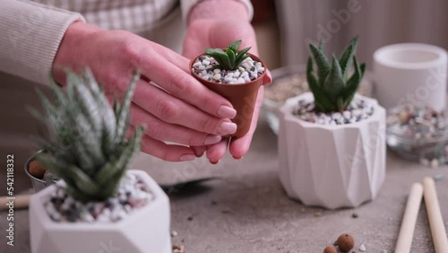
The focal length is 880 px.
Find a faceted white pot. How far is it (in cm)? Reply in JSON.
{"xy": [331, 158], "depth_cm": 77.9}
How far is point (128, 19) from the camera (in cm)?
93.3
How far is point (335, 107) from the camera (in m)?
0.794
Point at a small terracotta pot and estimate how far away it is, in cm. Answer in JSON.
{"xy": [237, 97], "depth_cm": 69.6}
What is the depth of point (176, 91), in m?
0.704
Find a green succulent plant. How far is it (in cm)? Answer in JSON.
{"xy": [88, 137], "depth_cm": 58.9}
